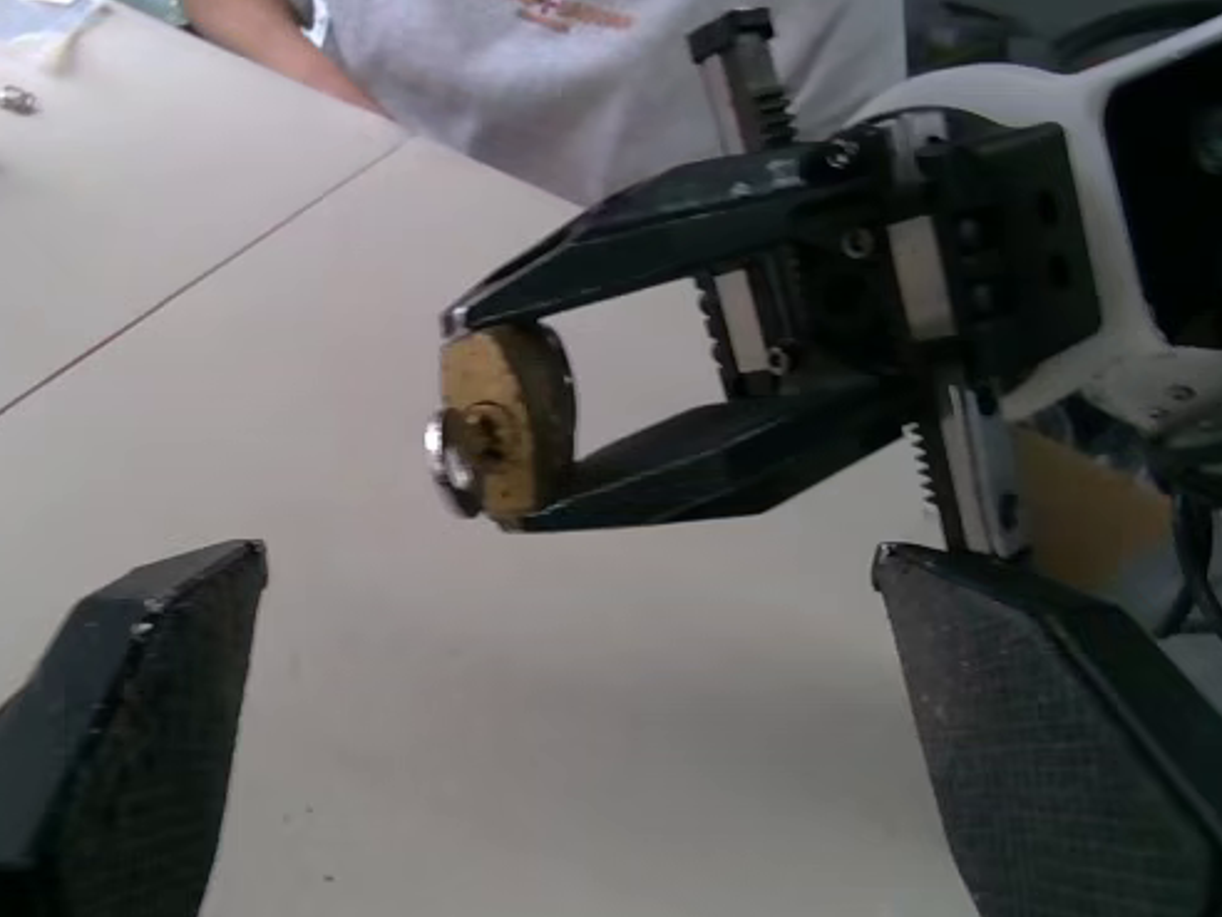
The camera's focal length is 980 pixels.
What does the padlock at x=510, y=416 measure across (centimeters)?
1.9 centimeters
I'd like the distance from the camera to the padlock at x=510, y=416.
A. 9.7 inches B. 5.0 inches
B. 5.0 inches
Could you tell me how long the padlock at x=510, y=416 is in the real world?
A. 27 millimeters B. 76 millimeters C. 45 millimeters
A. 27 millimeters
